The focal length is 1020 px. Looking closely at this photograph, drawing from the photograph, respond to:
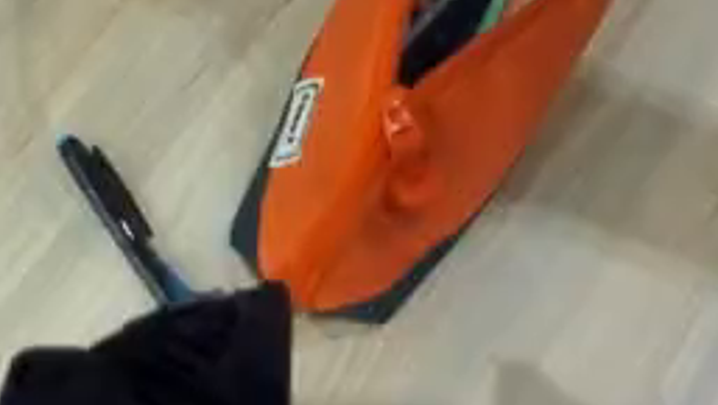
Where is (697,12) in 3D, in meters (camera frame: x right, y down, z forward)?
(0.157, -0.088, 0.488)

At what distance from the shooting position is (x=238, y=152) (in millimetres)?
441

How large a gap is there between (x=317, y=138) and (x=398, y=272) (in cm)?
6.2

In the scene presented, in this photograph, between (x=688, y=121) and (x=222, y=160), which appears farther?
(x=688, y=121)

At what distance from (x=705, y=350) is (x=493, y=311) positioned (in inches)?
3.61

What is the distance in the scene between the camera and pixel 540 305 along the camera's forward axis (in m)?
0.437

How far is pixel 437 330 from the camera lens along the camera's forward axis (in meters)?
0.429

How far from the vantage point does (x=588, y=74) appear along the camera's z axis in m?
0.472

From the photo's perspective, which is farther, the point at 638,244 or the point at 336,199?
the point at 638,244

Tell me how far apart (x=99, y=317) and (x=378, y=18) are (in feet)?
0.552

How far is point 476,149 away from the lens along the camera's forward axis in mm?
391

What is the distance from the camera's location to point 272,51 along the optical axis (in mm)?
457

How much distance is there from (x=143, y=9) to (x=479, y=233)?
180 mm

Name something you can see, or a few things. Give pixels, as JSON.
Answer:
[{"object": "bag", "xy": [456, 32]}]

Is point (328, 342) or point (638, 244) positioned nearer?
point (328, 342)

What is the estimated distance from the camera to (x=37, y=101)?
0.437 meters

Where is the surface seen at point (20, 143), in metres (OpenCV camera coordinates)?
(-0.146, -0.025, 0.431)

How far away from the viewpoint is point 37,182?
0.427 metres
